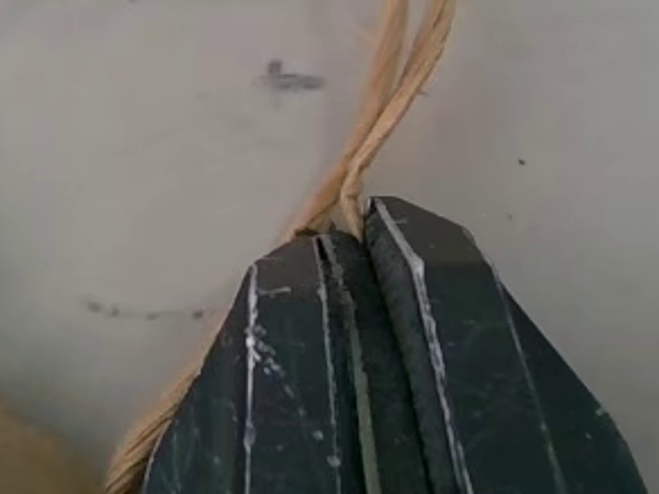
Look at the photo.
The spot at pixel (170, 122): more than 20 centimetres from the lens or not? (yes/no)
No
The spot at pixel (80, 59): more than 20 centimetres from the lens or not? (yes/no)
No
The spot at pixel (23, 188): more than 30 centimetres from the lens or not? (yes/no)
No
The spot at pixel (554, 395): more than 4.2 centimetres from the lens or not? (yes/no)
Yes
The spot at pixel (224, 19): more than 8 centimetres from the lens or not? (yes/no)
Yes
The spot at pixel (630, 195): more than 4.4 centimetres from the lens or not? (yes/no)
Yes
